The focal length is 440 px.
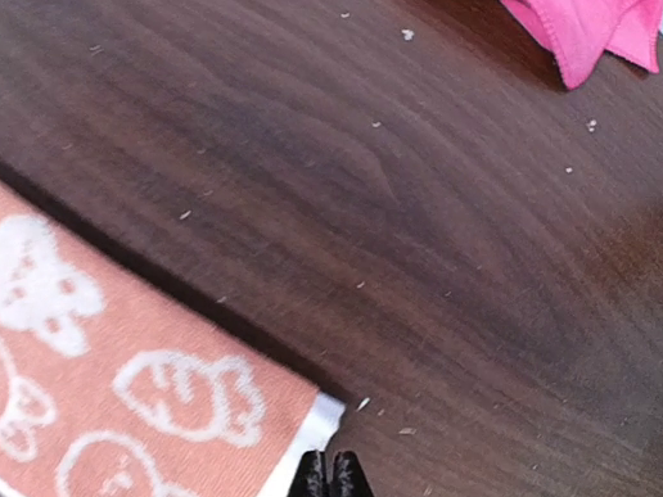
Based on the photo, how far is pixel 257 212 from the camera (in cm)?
17.5

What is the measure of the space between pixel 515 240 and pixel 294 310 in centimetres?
10.4

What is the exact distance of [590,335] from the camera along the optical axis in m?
0.188

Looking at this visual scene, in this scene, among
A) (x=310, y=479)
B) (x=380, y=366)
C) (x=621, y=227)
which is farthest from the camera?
(x=621, y=227)

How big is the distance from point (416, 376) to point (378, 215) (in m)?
0.070

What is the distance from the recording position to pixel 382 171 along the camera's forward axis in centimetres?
18.4

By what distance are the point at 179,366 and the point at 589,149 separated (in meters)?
0.223

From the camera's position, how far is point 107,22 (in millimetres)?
177

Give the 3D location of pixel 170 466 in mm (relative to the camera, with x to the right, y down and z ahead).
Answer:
(-64, 88, 151)

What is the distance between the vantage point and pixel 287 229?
17.6 centimetres

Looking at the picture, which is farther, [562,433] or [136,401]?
[562,433]

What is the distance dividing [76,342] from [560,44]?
262 mm

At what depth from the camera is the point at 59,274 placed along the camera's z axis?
0.151 meters

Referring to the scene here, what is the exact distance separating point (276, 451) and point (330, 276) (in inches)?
2.86

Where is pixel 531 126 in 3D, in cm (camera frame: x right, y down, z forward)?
(10.0, -6.1, 19.7)

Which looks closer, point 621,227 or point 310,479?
point 310,479

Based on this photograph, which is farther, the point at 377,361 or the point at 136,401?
the point at 377,361

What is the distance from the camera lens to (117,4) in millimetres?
178

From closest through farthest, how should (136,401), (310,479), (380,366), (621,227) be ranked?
(310,479)
(136,401)
(380,366)
(621,227)

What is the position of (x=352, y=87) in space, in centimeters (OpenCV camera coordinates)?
(1.0, -7.2, 18.7)

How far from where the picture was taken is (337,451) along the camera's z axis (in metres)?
0.168

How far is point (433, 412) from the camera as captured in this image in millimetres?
175

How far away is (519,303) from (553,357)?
0.108ft
